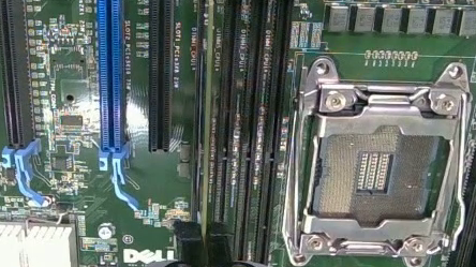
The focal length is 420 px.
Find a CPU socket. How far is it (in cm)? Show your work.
Pixel: (376, 153)
Edge pixels: (288, 160), (463, 168)
Size in pixels = √((463 - 288)² + (168 - 160)²) = 175 px
Real size ≈ 7.6 cm
Distance from the camera = focal length × real size / size in pixels = 420 × 7.6 / 175 = 18.2 cm
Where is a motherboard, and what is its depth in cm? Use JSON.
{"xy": [123, 27], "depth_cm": 17.4}
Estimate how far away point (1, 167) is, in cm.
19.4
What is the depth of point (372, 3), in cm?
16.9
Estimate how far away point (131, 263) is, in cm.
20.7
